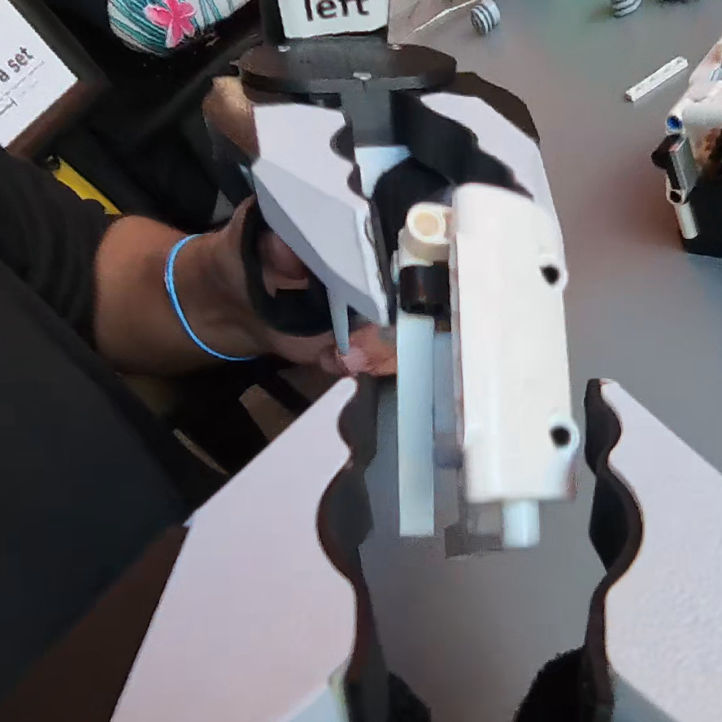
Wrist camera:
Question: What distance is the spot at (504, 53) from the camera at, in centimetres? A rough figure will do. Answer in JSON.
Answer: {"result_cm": 46}

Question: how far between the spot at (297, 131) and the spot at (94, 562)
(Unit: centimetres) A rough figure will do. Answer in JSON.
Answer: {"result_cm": 19}

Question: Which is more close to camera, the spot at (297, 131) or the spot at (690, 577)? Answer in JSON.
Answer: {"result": "spot at (690, 577)"}

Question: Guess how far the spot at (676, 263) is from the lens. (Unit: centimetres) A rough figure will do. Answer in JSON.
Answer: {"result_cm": 25}

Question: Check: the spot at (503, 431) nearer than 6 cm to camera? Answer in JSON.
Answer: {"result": false}

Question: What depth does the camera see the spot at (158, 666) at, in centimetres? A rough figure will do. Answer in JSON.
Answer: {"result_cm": 7}

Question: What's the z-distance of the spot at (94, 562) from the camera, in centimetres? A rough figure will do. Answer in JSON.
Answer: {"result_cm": 28}

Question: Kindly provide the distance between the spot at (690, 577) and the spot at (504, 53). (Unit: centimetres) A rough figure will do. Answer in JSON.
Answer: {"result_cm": 46}

